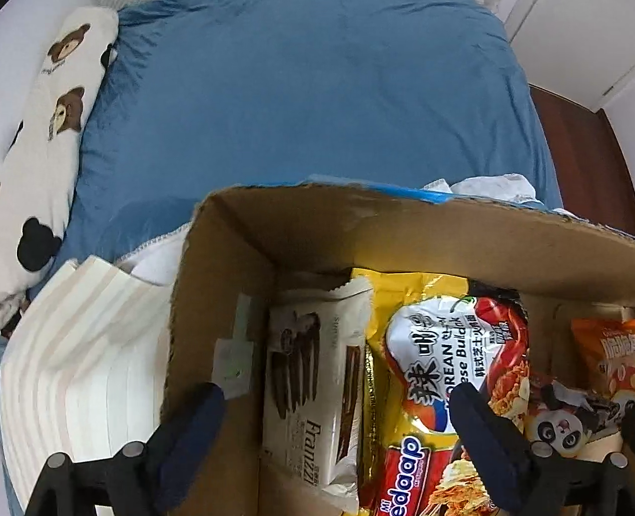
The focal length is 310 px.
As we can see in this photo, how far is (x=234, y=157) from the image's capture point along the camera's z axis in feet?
1.95

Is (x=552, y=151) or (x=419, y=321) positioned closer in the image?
(x=419, y=321)

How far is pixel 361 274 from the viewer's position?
6.67 inches

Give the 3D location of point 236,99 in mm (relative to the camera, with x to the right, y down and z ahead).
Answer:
(-186, -368, 628)

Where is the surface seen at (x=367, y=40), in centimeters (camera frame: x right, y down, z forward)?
(11.6, -57.3, 65.4)

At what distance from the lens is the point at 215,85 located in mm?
641

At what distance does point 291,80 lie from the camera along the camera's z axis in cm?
63.3

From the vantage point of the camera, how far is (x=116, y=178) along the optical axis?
59.9 centimetres

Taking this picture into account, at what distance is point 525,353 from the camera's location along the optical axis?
0.470ft

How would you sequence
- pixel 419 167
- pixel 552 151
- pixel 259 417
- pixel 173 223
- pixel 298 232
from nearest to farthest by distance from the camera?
pixel 298 232 < pixel 259 417 < pixel 173 223 < pixel 419 167 < pixel 552 151

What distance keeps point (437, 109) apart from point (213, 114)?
0.49m

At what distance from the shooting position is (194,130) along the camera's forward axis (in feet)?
2.02

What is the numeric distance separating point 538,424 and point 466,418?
105 mm

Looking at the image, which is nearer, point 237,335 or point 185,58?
point 237,335

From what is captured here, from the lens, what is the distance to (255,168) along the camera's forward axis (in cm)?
58.4

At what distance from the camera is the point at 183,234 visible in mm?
310

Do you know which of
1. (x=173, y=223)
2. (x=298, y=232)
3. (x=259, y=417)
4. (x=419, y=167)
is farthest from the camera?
(x=419, y=167)

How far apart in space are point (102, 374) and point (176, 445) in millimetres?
153

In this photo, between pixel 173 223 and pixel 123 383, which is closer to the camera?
pixel 123 383

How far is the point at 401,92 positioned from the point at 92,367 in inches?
28.28

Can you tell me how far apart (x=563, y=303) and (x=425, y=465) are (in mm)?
154

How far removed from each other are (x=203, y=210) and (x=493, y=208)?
103 mm

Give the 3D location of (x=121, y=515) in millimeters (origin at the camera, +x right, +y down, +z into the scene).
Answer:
(-44, 52, 38)
